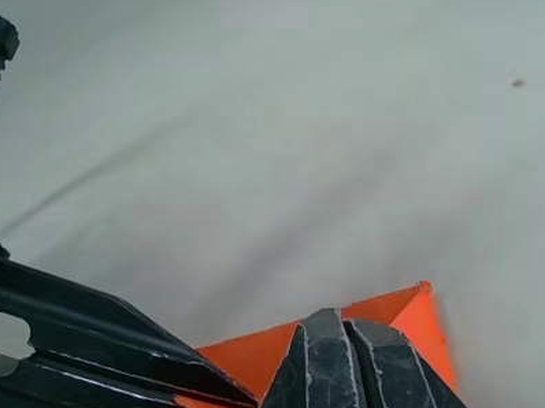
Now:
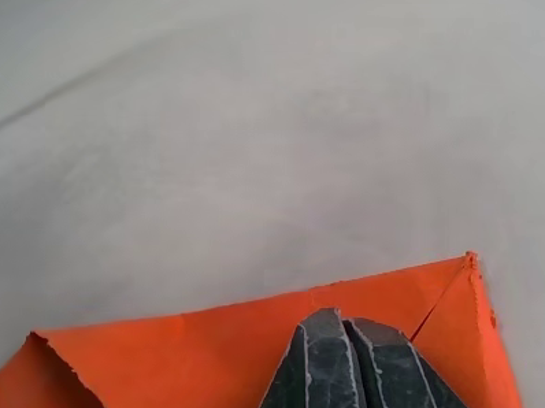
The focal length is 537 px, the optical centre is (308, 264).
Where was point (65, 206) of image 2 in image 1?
[84, 271]
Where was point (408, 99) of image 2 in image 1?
[363, 162]
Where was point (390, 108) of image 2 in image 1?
[349, 171]
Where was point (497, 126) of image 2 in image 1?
[435, 180]
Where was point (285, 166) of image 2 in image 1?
[265, 225]
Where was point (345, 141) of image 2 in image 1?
[313, 201]
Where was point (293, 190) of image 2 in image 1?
[272, 246]
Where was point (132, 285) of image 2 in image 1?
hidden
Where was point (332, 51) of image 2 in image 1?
[300, 124]
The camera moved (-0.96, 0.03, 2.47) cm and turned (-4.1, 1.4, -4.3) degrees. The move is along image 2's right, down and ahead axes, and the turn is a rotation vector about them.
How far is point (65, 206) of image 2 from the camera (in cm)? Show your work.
In image 1: (84, 271)
Lens distortion: small
Corrected for the turn = (84, 271) rotated by (4.1, -1.4, 4.3) degrees = (69, 215)
Shift in y = 215 - 206 = 9 px, too small to triangulate
Depth by eye ≈ 14.6 cm
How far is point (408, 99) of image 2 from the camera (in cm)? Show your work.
In image 1: (363, 162)
Lens distortion: small
Corrected for the turn = (363, 162) rotated by (4.1, -1.4, 4.3) degrees = (360, 126)
Shift in x = 360 - 408 = -48 px
Pixels from centre = 360 - 308 = 52 px
Depth = (focal length × move right - pixels from centre × move ahead) / shift = (537 × (-0.96) - 52 × 2.47) / (-48) = (-515.52 - 128.44) / (-48) = -643.96 / (-48) = 13.4 cm
